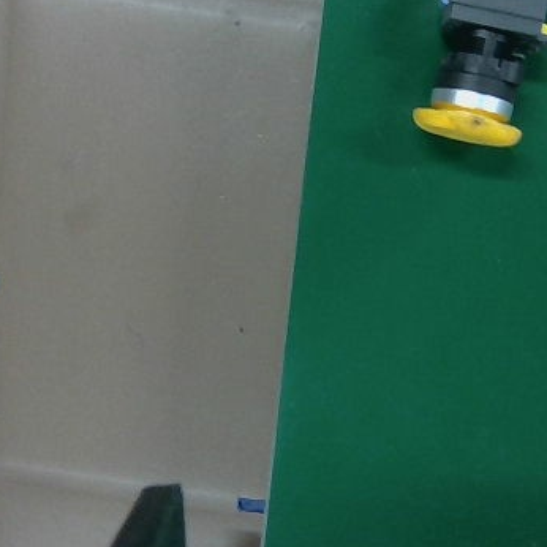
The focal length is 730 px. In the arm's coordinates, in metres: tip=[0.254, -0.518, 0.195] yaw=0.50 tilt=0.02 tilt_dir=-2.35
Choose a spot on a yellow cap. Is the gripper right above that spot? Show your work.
Yellow cap: pixel (452, 122)
Going straight down, the gripper lands at: (389, 351)
Gap right in the picture ≈ 0.024 m
Gap up in the picture ≈ 0.087 m
Picture right, in the arm's axes = (cos(yaw), sin(yaw)) = (cos(0.50), sin(0.50)) = (0.878, 0.479)
Picture up, in the arm's axes = (-sin(yaw), cos(yaw)) = (-0.479, 0.878)
Move = gap right × picture right + gap up × picture up = 0.024 × (0.878, 0.479) + 0.087 × (-0.479, 0.878) = (-0.021, 0.088) m
Target = tip + move = (0.254, -0.518) + (-0.021, 0.088) = (0.233, -0.430) m
Length of the move = √((-0.021)² + 0.088²) = 0.090 m
Lined up (within 0.02 m)? 0.090 ≥ 0.02, so no
